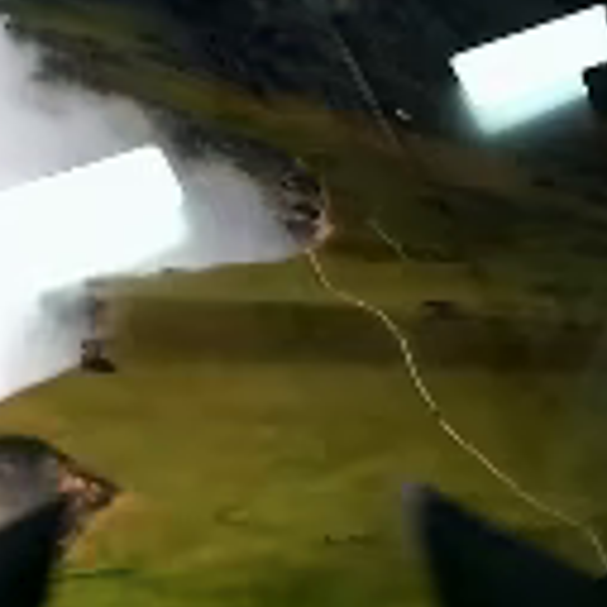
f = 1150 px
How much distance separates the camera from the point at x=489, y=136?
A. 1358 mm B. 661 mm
B

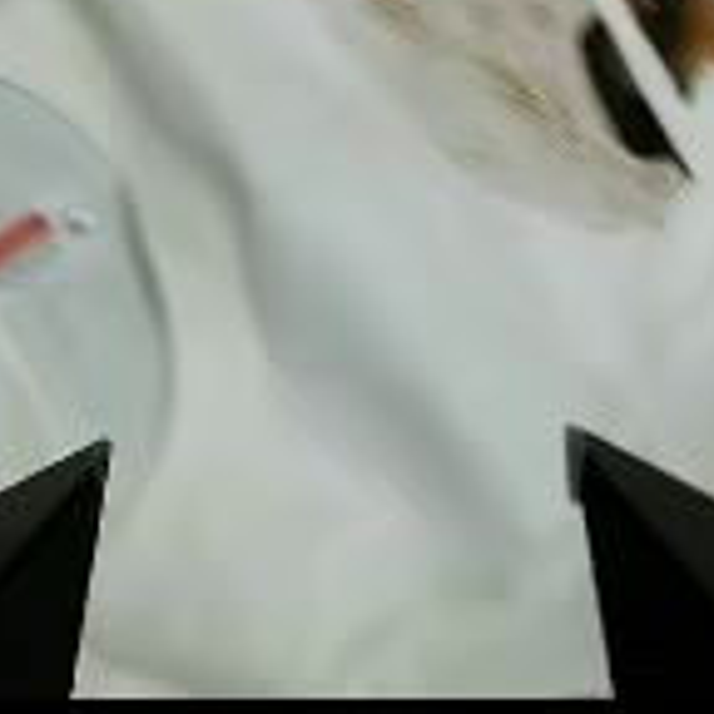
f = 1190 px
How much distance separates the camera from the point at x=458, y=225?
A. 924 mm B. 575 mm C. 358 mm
C

